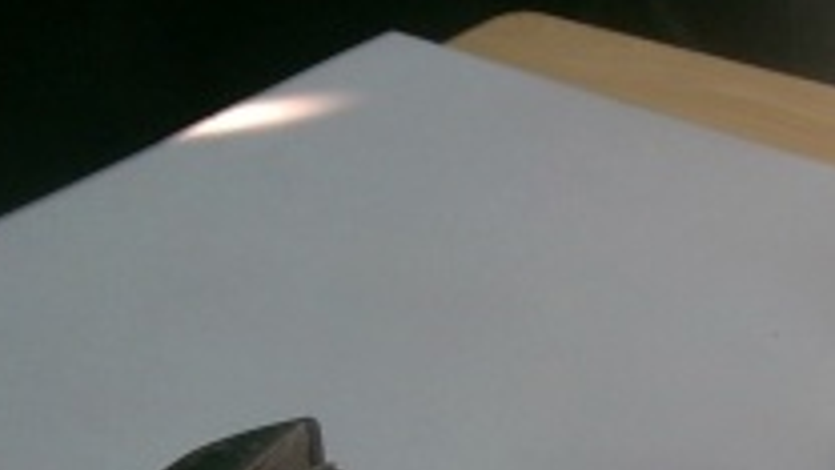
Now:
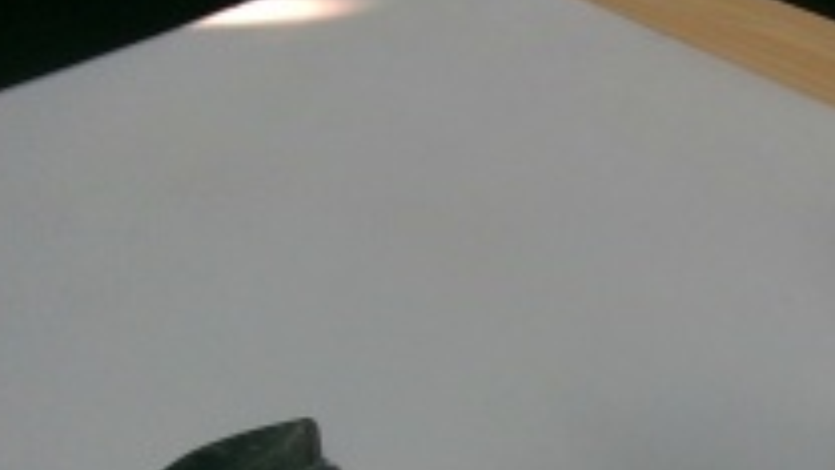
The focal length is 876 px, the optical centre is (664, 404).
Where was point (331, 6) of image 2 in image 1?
[302, 107]
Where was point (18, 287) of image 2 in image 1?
[37, 402]
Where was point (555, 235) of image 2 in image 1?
[549, 298]
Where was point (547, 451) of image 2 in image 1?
out of view
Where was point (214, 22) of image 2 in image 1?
[192, 134]
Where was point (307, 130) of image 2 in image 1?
[297, 225]
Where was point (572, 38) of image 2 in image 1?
[537, 114]
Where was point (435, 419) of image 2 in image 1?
out of view
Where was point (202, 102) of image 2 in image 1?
[192, 209]
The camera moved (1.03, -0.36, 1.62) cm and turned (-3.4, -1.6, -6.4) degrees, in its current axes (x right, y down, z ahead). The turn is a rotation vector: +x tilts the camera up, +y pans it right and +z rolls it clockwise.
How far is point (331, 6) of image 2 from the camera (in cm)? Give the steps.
In image 1: (302, 107)
Lens distortion: small
Without the rotation = (302, 107) rotated by (3.4, 1.6, 6.4) degrees = (361, 13)
Disparity in x = 361 - 331 = 30 px
Pixels from centre = 361 - 664 = -303 px
Depth = (focal length * move right - pixels from centre * move ahead) / disparity = (876 * 1.03 - (-303) * 1.62) / 30 = (902.28 - (-490.86)) / 30 = 1393.14 / 30 = 46.4 cm
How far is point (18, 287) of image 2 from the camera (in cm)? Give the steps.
In image 1: (37, 402)
Lens distortion: too large to triangulate
Estimated depth: about 30.8 cm
